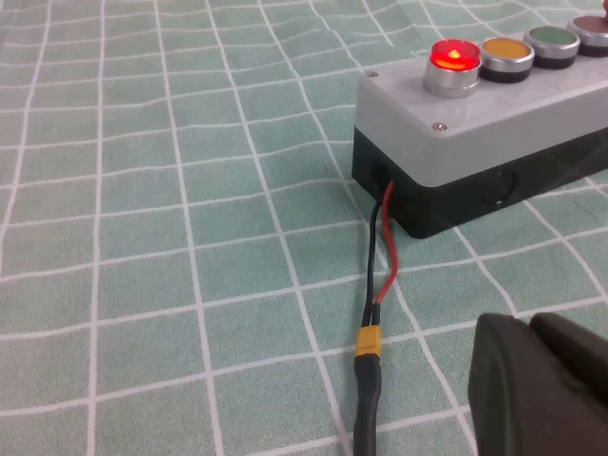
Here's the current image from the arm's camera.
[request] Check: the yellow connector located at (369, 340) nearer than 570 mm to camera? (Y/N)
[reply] Y.
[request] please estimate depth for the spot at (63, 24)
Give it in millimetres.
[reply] 520 mm.
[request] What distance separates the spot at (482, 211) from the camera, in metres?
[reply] Its depth is about 0.320 m.
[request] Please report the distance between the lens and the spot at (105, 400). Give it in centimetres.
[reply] About 24.0 cm from the camera.
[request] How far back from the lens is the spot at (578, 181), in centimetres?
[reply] The depth is 34.6 cm.
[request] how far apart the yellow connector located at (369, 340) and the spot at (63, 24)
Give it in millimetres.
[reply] 431 mm or so.
